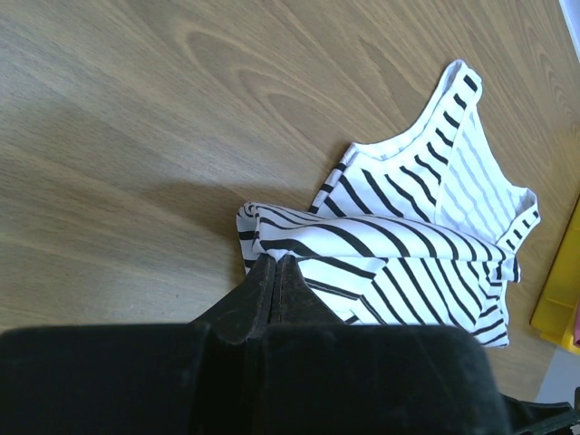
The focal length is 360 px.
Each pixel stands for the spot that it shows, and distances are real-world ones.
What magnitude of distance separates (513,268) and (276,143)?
0.392 m

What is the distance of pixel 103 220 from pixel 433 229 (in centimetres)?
25.2

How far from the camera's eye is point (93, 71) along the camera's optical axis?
168 mm

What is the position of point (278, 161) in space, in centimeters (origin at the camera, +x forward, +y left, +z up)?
(23.8, 0.9, 4.1)

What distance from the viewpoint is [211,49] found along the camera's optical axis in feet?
0.648

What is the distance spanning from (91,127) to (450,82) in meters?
0.294

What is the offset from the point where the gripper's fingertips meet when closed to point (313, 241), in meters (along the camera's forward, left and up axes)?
(0.062, -0.018, 0.005)

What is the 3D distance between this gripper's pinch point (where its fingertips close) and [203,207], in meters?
0.085

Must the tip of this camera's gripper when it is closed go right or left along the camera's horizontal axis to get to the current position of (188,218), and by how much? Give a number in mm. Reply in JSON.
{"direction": "left", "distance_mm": 56}

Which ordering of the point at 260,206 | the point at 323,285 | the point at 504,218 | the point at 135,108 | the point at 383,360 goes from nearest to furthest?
the point at 383,360, the point at 135,108, the point at 260,206, the point at 323,285, the point at 504,218

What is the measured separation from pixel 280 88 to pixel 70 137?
0.406 ft

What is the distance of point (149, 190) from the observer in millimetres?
195

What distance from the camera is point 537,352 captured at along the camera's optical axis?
637 millimetres

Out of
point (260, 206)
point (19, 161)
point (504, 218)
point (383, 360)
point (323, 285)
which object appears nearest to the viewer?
point (383, 360)

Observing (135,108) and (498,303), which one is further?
(498,303)

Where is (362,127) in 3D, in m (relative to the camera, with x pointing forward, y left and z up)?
(0.274, -0.054, 0.074)

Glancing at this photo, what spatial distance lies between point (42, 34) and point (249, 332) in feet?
0.553

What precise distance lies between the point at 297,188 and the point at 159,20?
0.422 feet

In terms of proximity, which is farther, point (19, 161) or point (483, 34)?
point (483, 34)

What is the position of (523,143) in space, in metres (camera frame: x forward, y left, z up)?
(0.435, -0.286, 0.098)

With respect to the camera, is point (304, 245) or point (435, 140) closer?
point (304, 245)

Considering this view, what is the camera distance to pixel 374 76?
271 millimetres

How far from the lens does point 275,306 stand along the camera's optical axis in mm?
91

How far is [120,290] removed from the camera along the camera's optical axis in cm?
19.7

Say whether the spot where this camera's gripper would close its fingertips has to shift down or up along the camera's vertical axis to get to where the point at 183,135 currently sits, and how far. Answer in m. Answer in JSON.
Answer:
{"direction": "up", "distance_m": 0.065}

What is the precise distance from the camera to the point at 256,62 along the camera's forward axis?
0.704 ft

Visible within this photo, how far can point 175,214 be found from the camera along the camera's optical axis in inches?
8.09
